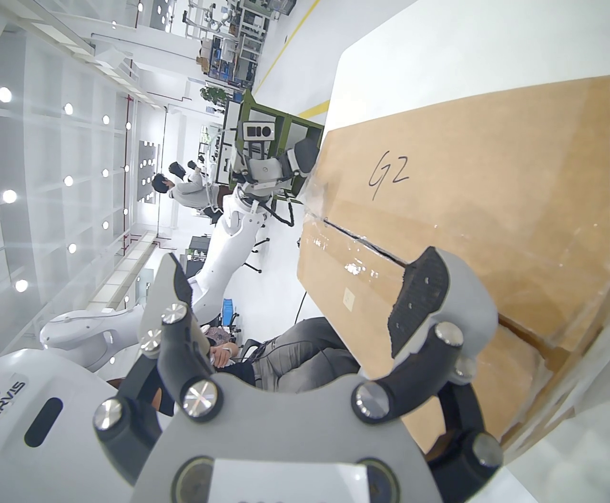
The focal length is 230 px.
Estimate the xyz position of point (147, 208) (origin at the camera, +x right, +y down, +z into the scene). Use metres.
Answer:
(-3.947, -0.947, 5.740)

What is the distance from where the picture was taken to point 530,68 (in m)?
0.221

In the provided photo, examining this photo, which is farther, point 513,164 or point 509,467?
point 509,467

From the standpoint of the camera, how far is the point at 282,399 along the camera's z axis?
0.198ft

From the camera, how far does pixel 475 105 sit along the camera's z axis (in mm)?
133

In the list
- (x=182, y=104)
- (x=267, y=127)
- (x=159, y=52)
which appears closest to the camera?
(x=267, y=127)

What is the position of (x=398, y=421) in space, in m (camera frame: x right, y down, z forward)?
(0.024, 0.043, 0.053)

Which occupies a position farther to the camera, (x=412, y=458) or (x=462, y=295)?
(x=462, y=295)

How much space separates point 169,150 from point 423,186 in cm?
702.2

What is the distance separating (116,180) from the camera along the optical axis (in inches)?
217.82

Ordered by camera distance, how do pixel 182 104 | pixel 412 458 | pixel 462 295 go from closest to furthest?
pixel 412 458
pixel 462 295
pixel 182 104

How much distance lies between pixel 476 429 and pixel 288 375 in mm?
1007

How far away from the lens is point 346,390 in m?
0.061

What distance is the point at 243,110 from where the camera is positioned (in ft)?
4.927

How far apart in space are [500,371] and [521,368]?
11 mm

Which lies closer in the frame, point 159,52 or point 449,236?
point 449,236

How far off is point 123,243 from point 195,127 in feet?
11.514

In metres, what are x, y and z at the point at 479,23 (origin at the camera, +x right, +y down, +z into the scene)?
(0.249, -0.310, 0.275)

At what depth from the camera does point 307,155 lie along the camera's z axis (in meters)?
0.370

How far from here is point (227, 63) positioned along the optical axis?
15.402 ft

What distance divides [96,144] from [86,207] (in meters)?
1.452

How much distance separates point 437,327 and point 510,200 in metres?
0.094

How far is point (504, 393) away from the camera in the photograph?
0.345ft
